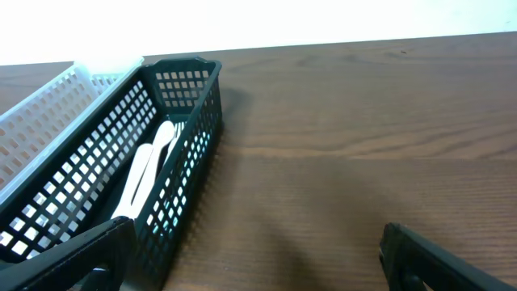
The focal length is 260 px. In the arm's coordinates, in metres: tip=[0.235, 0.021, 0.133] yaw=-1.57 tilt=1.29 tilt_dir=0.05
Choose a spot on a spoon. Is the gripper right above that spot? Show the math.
Spoon: at (164, 136)
Where the gripper would land: below the image
Gap right in the image ~ -0.153 m
Gap up in the image ~ 0.236 m
Image right, in the arm's axes = (cos(yaw), sin(yaw)) = (cos(-1.57), sin(-1.57)) = (0.001, -1.000)
Image up, in the arm's axes = (-sin(yaw), cos(yaw)) = (1.000, 0.001)
Move = gap right * image right + gap up * image up = -0.153 * (0.001, -1.000) + 0.236 * (1.000, 0.001) = (0.236, 0.153) m
New position = tip + move = (0.235, 0.021) + (0.236, 0.153) = (0.471, 0.174) m
Distance to move = sqrt(0.236**2 + 0.153**2) = 0.281 m
Lined up (within 0.02 m)? 0.281 >= 0.02, so no
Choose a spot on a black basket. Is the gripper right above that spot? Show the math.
Black basket: at (63, 201)
Where the gripper would land: below the image
Gap right in the image ~ -0.205 m
Gap up in the image ~ 0.103 m
Image right, in the arm's axes = (cos(yaw), sin(yaw)) = (cos(-1.57), sin(-1.57)) = (0.001, -1.000)
Image up, in the arm's axes = (-sin(yaw), cos(yaw)) = (1.000, 0.001)
Move = gap right * image right + gap up * image up = -0.205 * (0.001, -1.000) + 0.103 * (1.000, 0.001) = (0.103, 0.205) m
New position = tip + move = (0.235, 0.021) + (0.103, 0.205) = (0.338, 0.226) m
Distance to move = sqrt(0.103**2 + 0.205**2) = 0.229 m
Lined up (within 0.02 m)? 0.229 >= 0.02, so no
